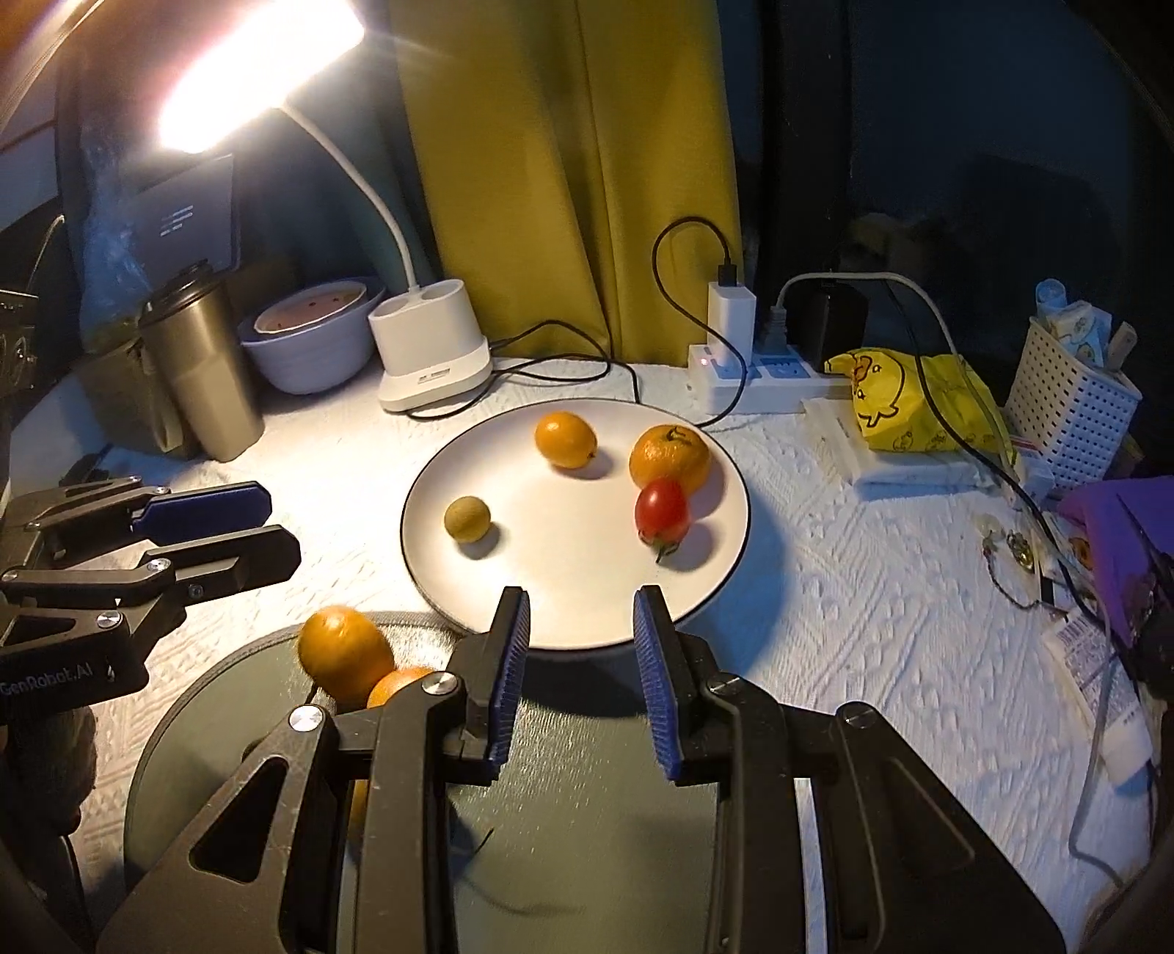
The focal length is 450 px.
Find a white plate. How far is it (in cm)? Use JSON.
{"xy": [564, 538], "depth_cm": 23.5}
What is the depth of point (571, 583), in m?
0.213
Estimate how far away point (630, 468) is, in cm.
25.1
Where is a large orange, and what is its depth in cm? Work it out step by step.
Location: (674, 452)
Edges: (631, 453), (710, 463)
Span in pixels = sqrt((710 - 631)**2 + (463 - 453)**2) = 80 px
Physical span ~ 4.2 cm
Distance = focal length * physical span / span in pixels = 450 * 4.2 / 80 = 23.6 cm
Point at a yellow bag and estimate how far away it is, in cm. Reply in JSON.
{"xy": [894, 415], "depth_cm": 23.1}
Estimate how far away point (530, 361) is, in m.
0.403
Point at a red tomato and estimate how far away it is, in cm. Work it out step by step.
Location: (662, 505)
Edges: (644, 487), (680, 541)
Span in pixels = sqrt((680 - 644)**2 + (541 - 487)**2) = 65 px
Physical span ~ 3.1 cm
Distance = focal length * physical span / span in pixels = 450 * 3.1 / 65 = 21.5 cm
